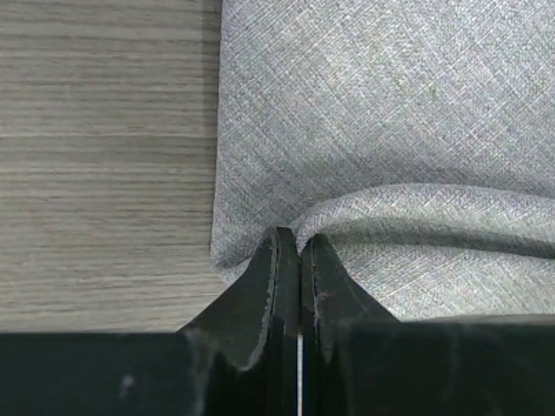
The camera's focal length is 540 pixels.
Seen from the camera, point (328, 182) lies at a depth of 0.16 metres.
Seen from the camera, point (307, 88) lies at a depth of 0.15 metres.
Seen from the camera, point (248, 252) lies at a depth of 0.16 metres.
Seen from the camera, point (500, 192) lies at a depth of 0.16 metres.
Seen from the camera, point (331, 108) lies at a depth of 0.15 metres.
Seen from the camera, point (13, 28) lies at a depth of 0.13 metres.
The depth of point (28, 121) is 0.14 metres.
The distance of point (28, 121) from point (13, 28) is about 0.02 metres.
